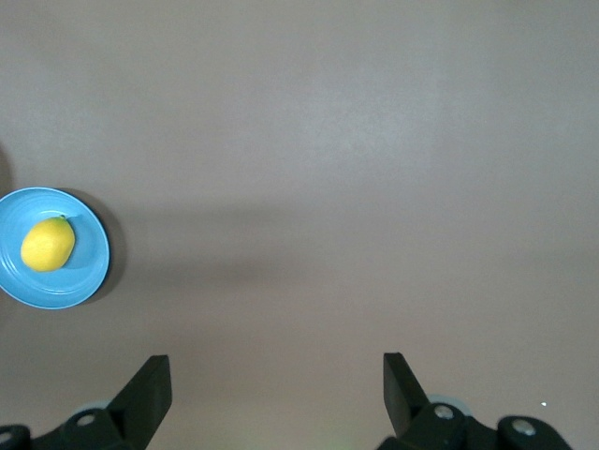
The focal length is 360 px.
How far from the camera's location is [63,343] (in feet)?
2.049

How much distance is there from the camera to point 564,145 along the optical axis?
1.884 feet

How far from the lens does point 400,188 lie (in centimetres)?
58.4

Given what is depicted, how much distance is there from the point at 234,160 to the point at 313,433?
50.8 centimetres

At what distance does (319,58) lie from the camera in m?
0.548

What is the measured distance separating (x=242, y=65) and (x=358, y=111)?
19.1 centimetres

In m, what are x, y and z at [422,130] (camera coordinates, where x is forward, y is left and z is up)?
(0.568, -0.190, 0.150)

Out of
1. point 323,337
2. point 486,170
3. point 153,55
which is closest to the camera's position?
point 153,55

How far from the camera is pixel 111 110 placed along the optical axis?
55.7cm

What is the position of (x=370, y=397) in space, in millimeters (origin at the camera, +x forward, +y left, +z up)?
(650, -123, -309)

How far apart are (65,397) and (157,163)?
1.499 ft

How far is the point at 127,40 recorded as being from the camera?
0.540 metres

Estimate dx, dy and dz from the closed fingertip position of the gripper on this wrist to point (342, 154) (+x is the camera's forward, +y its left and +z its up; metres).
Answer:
(0.409, -0.075, 0.174)

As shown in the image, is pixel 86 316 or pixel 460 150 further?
pixel 86 316

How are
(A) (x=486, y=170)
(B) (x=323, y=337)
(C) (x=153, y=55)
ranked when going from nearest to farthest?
(C) (x=153, y=55)
(A) (x=486, y=170)
(B) (x=323, y=337)

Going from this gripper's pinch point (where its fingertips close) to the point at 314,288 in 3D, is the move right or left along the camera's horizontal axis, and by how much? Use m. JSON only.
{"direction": "right", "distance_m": 0.031}

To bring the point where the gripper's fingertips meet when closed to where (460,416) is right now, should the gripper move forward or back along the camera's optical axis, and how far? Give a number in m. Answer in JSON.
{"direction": "back", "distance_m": 0.062}

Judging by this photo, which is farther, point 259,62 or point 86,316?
point 86,316

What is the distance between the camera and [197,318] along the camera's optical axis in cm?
61.9

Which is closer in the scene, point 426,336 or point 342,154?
point 342,154

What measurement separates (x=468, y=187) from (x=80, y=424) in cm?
59.9

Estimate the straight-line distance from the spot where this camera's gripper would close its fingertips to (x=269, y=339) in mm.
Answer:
486

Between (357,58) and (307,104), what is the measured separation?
0.101m

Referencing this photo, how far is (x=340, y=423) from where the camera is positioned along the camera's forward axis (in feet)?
2.160

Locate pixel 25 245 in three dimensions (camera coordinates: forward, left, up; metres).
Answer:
(0.528, 0.407, -0.027)

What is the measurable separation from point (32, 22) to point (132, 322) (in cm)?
48.7

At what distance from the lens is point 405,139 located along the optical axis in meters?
0.570
